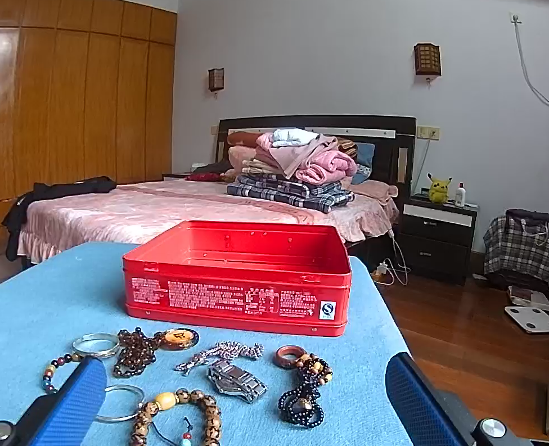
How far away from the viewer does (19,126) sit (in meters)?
2.50

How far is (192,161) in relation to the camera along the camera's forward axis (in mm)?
3824

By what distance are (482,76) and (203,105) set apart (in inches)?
110.11

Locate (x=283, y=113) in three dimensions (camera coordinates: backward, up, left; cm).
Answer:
(-303.5, 99.0, -8.9)

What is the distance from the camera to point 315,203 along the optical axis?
1.58m

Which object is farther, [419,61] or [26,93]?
[26,93]

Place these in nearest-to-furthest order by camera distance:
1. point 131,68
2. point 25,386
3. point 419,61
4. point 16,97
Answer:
point 25,386 < point 419,61 < point 16,97 < point 131,68

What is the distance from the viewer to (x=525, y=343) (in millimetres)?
1221

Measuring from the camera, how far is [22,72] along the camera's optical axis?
2.40 metres

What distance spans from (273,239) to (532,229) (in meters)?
1.95

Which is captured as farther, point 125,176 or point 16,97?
point 125,176

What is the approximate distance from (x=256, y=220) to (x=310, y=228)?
0.71 metres

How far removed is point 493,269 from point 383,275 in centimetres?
74.0

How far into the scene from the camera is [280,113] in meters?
3.05

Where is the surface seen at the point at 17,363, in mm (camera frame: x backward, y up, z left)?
(-236, -126, 237)

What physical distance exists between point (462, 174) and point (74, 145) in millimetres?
3456

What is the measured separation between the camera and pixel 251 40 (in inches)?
122.92

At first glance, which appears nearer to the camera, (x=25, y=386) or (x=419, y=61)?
(x=25, y=386)

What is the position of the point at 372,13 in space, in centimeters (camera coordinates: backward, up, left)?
(-237.7, 172.5, -82.0)

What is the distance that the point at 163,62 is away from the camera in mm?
3707

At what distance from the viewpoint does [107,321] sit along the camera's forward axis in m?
0.34

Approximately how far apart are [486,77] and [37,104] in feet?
12.40

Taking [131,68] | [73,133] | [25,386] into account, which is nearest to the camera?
[25,386]
